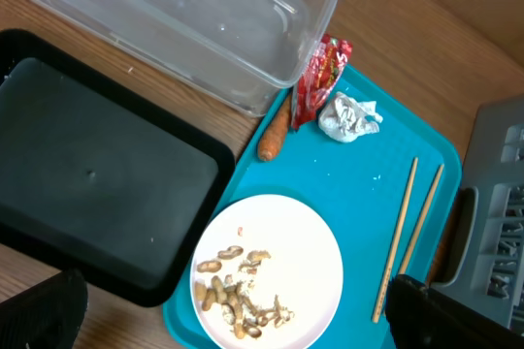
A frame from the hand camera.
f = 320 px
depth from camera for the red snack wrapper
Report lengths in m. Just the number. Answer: 0.403
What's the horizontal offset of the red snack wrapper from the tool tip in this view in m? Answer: right by 0.096
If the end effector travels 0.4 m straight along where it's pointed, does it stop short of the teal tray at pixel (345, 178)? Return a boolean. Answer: False
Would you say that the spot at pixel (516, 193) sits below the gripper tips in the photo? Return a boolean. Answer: False
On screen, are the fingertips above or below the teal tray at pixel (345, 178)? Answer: Below
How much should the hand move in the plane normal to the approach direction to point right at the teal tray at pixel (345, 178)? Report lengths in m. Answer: right by 0.147 / down by 0.120
